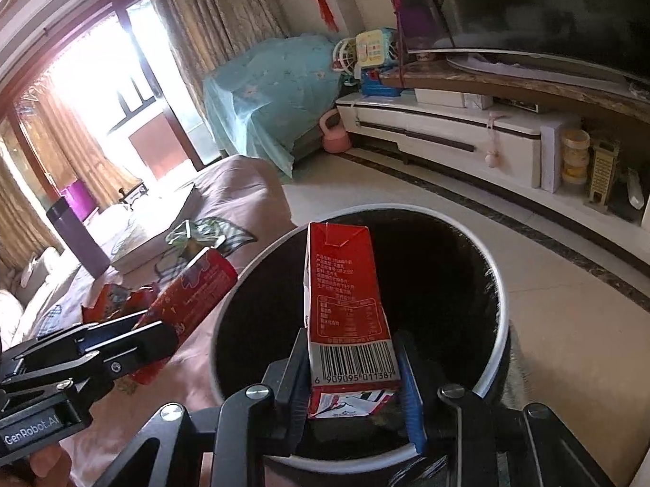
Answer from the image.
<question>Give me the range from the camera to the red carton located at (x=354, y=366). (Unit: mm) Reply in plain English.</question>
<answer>Measured from the camera, the red carton located at (x=354, y=366) is 98 mm away.</answer>
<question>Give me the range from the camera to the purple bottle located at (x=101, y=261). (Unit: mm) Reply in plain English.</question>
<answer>Measured from the camera, the purple bottle located at (x=101, y=261) is 453 mm away.</answer>
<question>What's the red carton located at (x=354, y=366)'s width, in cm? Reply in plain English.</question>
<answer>The real width of the red carton located at (x=354, y=366) is roughly 3.2 cm.</answer>
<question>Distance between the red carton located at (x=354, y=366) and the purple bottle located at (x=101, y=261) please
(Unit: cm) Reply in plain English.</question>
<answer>As the crow flies, the red carton located at (x=354, y=366) to the purple bottle located at (x=101, y=261) is 64.1 cm.</answer>
